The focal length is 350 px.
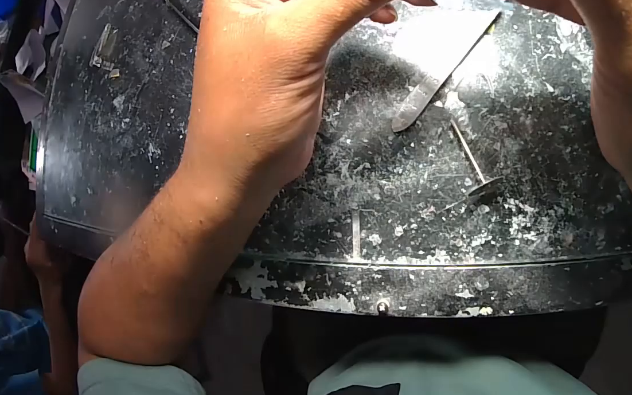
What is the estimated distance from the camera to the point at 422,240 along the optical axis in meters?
0.20

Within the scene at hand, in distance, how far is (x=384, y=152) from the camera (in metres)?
0.20

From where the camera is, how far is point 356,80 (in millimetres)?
207

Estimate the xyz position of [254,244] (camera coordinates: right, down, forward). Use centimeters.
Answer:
(-4.2, 3.1, 23.5)

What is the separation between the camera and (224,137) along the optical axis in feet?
0.41

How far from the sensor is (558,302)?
0.17 meters

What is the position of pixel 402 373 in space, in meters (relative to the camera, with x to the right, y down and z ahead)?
(0.069, 0.164, 0.290)

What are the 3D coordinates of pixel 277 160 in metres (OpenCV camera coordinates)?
(-0.015, -0.014, 0.135)

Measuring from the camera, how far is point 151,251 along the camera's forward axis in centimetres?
16.7

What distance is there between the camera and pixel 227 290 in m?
0.24

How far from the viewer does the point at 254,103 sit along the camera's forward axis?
0.12 m

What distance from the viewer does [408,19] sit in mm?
195
